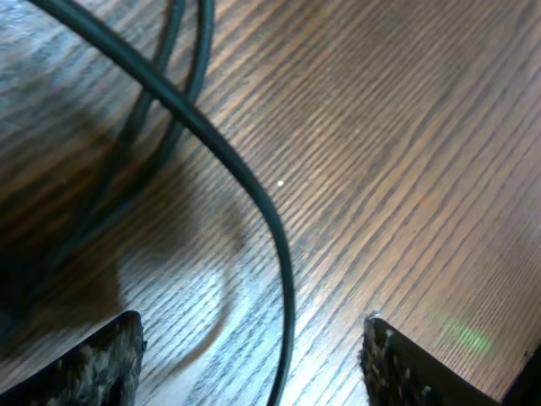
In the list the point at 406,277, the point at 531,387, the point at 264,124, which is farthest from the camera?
the point at 531,387

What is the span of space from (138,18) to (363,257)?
0.11 meters

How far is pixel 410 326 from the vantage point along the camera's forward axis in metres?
0.17

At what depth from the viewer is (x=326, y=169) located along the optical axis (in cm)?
13.0

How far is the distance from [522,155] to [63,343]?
219 millimetres

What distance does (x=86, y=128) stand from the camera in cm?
8.9

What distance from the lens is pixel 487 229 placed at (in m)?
0.19

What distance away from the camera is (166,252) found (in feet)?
0.35

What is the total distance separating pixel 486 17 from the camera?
15.7 centimetres

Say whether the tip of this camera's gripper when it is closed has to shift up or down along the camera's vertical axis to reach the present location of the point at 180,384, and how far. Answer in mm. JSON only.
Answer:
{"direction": "down", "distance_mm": 25}

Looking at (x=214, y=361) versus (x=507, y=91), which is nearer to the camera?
(x=214, y=361)

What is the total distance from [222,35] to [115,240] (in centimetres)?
6.4

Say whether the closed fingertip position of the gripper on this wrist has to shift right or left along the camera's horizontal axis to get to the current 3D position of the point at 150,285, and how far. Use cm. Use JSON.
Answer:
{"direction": "left", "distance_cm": 3.1}

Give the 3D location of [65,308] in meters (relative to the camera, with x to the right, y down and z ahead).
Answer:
(-0.055, 0.028, 0.095)

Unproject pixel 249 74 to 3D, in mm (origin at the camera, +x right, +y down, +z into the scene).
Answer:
(-6, -38, 108)

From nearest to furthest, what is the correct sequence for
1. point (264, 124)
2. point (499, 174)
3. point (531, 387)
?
point (264, 124) → point (499, 174) → point (531, 387)

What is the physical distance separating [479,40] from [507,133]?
51 mm

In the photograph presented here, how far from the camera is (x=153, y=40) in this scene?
93 millimetres

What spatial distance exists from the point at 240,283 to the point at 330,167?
0.05 metres

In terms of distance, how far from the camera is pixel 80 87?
8.7cm

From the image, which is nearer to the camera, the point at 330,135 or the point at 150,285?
the point at 150,285

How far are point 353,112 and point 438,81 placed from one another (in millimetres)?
47

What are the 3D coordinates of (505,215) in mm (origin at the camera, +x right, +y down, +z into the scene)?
(124, 7, 196)

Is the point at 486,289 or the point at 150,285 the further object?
the point at 486,289

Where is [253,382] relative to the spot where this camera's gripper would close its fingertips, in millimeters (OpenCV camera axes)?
(-2, 31, 37)

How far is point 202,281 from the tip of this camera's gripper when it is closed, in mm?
27

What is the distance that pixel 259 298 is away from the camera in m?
0.13
